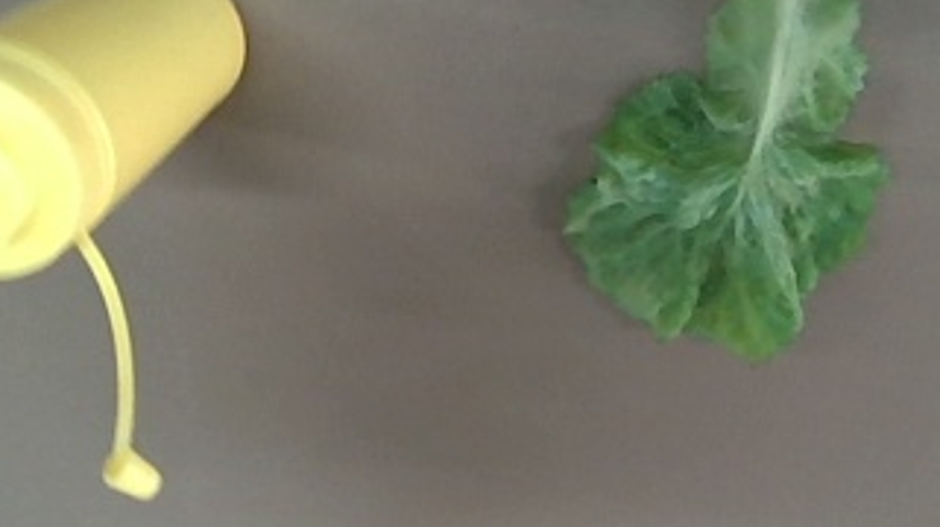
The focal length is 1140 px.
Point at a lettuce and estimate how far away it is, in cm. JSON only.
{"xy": [730, 194], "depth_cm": 45.0}
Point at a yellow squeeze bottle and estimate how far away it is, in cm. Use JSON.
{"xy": [16, 130], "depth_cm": 30.2}
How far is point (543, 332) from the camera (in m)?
0.506
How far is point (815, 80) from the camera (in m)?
0.426
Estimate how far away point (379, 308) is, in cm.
50.6
